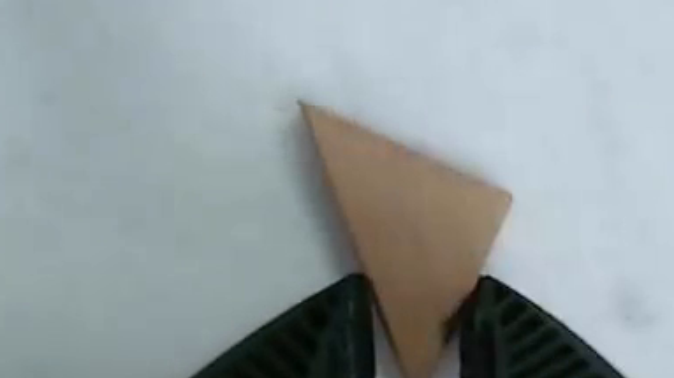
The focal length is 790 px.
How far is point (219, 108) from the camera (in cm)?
12.3
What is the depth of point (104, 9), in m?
0.124
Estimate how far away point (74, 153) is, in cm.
12.5
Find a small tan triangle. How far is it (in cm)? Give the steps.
Pixel: (410, 218)
Endpoints: (356, 253), (509, 194)
Span in the image = √((509 - 356)² + (253 - 194)²) = 164 px
Real span ≈ 2.5 cm
Depth = focal length × real span / span in the image = 790 × 2.5 / 164 = 12.0 cm
